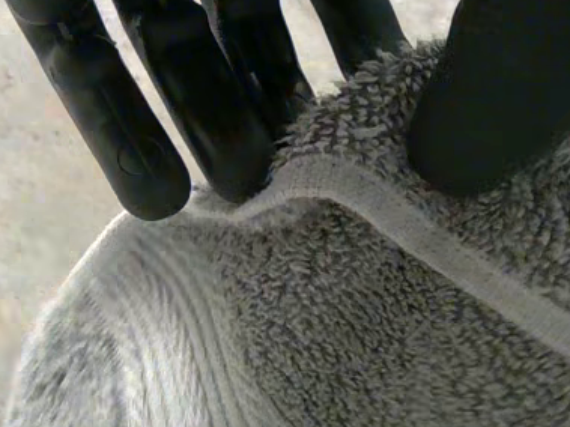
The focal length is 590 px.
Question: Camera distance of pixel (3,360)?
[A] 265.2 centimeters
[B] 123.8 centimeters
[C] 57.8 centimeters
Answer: [C]

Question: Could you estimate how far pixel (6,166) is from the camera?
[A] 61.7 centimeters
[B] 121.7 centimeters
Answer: [A]

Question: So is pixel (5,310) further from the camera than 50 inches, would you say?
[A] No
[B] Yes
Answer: [A]

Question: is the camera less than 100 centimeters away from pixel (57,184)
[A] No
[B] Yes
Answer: [B]

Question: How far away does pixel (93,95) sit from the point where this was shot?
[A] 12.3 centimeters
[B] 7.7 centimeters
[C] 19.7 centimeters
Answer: [A]

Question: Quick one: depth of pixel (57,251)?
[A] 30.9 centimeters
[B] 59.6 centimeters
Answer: [B]

